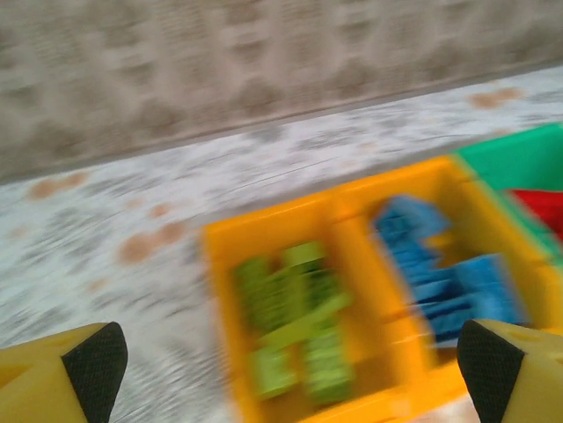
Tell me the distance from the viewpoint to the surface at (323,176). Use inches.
Around 17 inches.
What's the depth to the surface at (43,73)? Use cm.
40 centimetres.
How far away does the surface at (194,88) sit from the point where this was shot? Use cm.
It's about 45 centimetres away.
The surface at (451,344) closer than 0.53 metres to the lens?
Yes.
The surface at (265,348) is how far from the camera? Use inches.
Around 10 inches.
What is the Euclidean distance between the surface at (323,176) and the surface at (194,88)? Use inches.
Around 8 inches, point to point.
